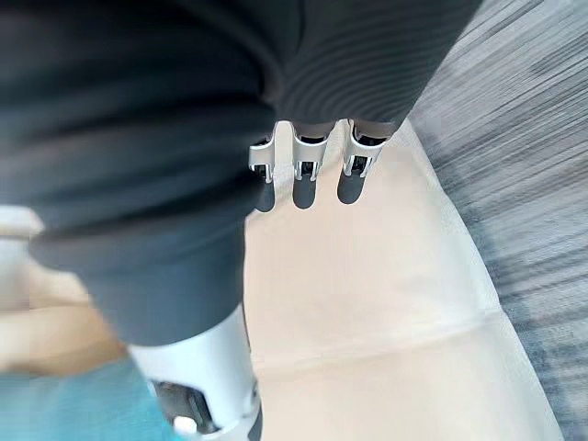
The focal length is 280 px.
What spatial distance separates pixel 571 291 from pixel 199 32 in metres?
0.625

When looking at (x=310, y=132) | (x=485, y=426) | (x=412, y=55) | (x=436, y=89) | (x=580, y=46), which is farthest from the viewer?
(x=436, y=89)

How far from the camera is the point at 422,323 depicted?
0.255 m

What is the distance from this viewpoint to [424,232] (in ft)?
0.990

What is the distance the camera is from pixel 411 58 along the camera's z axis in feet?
0.235

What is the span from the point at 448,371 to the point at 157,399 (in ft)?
0.828

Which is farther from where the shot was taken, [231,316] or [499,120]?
[499,120]

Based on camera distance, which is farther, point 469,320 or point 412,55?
point 469,320

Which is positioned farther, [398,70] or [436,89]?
[436,89]

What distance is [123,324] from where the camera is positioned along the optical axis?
0.065 metres

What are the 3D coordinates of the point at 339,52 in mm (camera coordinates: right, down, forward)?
(12, -43, 66)

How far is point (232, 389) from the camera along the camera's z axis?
83 mm

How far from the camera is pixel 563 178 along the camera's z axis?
45.1 centimetres

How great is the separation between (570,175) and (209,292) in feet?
2.031

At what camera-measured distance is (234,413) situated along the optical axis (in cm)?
8.4

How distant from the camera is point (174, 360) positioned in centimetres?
7.0

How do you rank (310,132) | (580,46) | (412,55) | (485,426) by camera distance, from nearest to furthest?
(412,55) < (310,132) < (485,426) < (580,46)

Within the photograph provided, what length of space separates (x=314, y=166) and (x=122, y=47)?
0.377 feet

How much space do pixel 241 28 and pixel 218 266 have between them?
48 millimetres

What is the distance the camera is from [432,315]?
0.261 meters

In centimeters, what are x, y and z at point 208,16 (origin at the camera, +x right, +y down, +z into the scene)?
(-1.3, -3.5, 4.6)

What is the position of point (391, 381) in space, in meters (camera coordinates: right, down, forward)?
(0.088, 0.124, 0.233)

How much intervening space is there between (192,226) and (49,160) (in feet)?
0.084
